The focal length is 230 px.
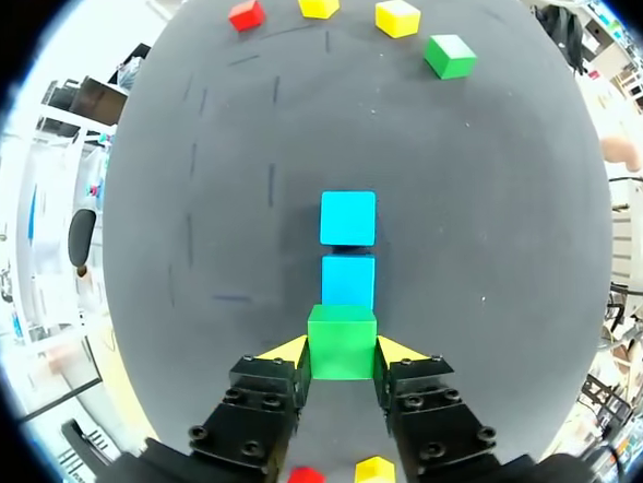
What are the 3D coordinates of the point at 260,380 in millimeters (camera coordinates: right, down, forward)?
(-22, 47, 66)

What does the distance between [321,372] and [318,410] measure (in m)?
0.109

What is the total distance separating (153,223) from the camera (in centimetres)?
19.3

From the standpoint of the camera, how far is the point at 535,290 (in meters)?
0.124

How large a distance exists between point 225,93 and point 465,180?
226mm

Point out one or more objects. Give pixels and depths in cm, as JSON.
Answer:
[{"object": "green cube", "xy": [342, 342], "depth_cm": 9.3}]

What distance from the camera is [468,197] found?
13.7 cm

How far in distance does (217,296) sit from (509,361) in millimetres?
257

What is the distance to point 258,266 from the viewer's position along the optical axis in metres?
0.168

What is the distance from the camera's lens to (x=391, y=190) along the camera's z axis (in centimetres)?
14.9

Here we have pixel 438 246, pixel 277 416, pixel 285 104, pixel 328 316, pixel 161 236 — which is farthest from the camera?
pixel 161 236

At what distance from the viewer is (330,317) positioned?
101 millimetres

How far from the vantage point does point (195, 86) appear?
0.613 ft

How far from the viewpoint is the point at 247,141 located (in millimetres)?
171

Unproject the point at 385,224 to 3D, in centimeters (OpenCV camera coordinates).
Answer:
(4.3, -1.2, 15.0)

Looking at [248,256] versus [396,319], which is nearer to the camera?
[396,319]

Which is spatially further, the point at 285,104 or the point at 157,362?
the point at 157,362

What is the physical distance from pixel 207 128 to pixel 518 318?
1.048 feet
